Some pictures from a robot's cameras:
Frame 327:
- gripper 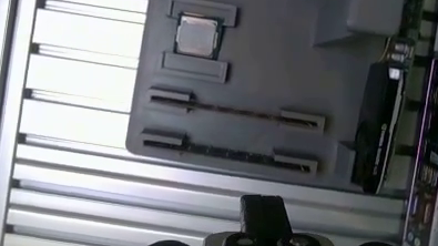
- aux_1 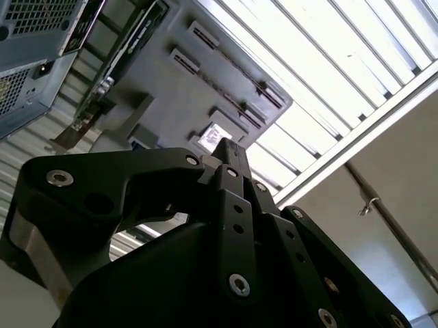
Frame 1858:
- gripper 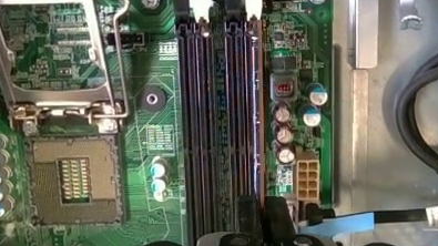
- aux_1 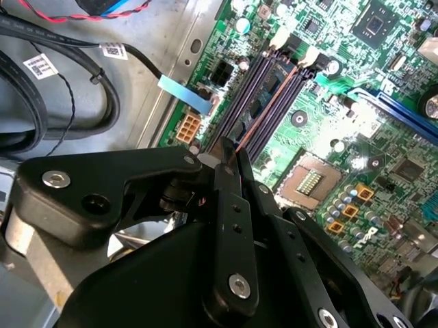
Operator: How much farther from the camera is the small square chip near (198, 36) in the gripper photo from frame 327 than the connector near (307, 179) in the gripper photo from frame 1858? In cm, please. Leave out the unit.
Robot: 17
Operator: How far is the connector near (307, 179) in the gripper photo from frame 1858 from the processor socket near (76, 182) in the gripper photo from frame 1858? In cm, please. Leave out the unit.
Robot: 10
